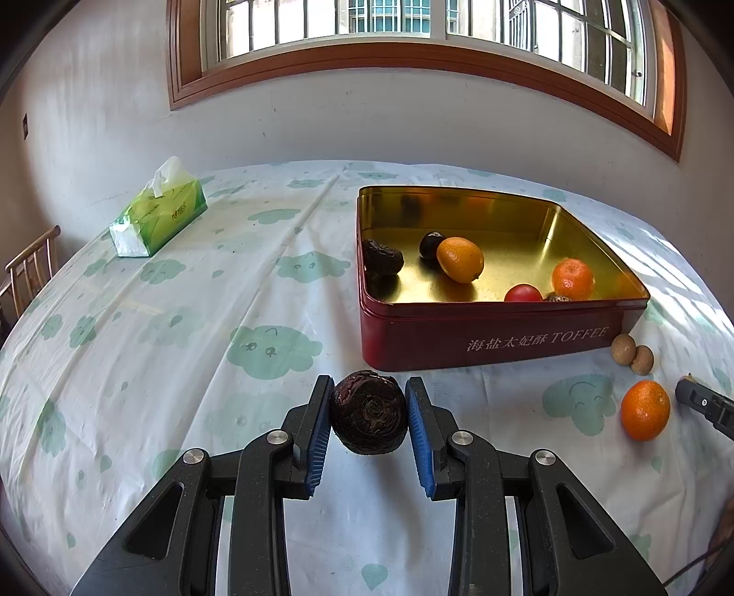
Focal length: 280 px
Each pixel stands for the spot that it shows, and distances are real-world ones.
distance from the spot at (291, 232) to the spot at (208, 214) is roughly 171 mm
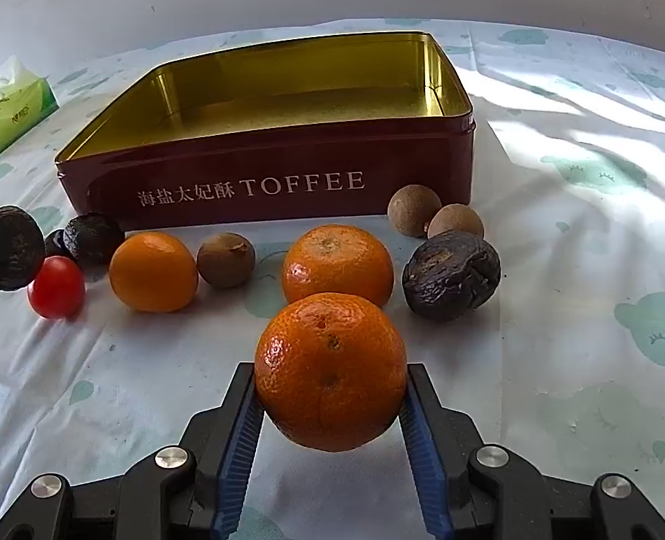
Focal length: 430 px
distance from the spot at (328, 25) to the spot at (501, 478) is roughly 587 mm
